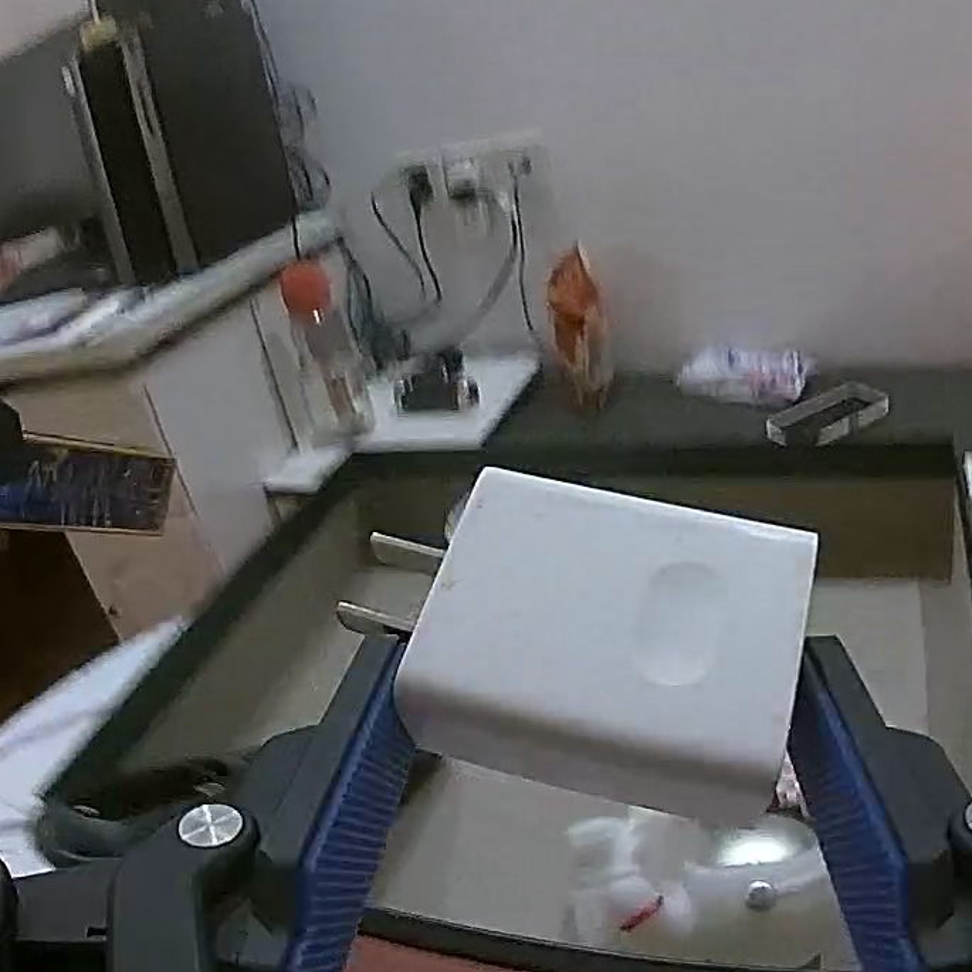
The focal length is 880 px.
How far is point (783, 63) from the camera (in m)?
1.089
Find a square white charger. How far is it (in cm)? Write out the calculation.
Position in the image: (609, 646)
Opposite edges: (421, 608), (795, 685)
Apparent span = sqrt((795 - 421)^2 + (685 - 608)^2) = 382 px
Real span: about 4.7 cm
Depth = focal length * real span / apparent span = 880 * 4.7 / 382 = 10.8 cm
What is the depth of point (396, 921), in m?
0.175
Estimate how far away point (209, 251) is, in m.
1.113
